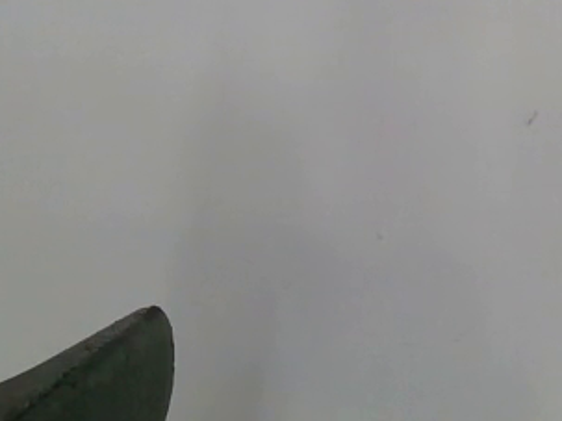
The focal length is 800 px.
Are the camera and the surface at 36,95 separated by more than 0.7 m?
No.

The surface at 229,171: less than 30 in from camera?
Yes.

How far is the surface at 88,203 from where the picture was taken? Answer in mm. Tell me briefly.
In camera coordinates, the surface at 88,203 has a depth of 304 mm.

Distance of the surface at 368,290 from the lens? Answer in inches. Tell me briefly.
The distance from the camera to the surface at 368,290 is 10.6 in.

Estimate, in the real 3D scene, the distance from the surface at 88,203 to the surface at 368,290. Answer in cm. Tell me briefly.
The real-world distance between the surface at 88,203 and the surface at 368,290 is approximately 10.8 cm.

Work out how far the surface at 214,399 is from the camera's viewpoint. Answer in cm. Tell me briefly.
The surface at 214,399 lies at roughly 25.2 cm from the camera.

